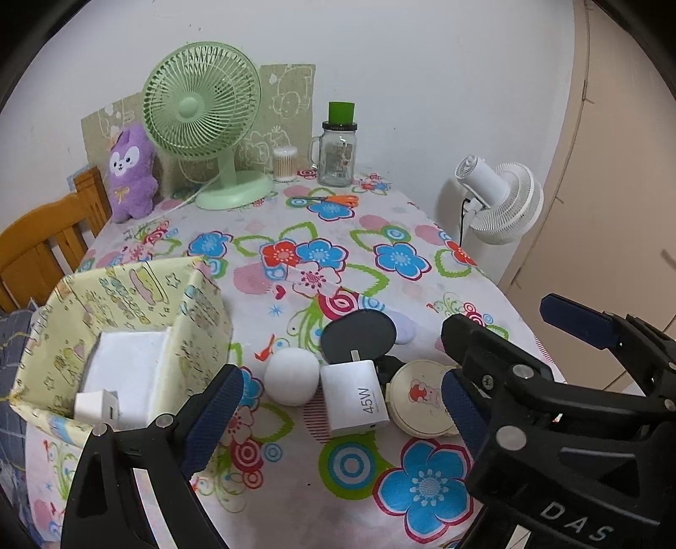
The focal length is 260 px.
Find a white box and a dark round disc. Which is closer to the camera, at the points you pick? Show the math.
White box: at (126, 359), depth ≈ 20.2 cm
Dark round disc: at (358, 338), depth ≈ 24.0 cm
Comparison: 20.2 < 24.0
Answer: white box
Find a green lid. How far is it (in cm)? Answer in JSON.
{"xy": [342, 113], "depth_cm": 41.8}
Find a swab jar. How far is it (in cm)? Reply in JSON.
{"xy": [283, 164], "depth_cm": 51.1}
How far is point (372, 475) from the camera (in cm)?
16.7
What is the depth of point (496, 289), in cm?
33.1
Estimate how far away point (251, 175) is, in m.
0.511
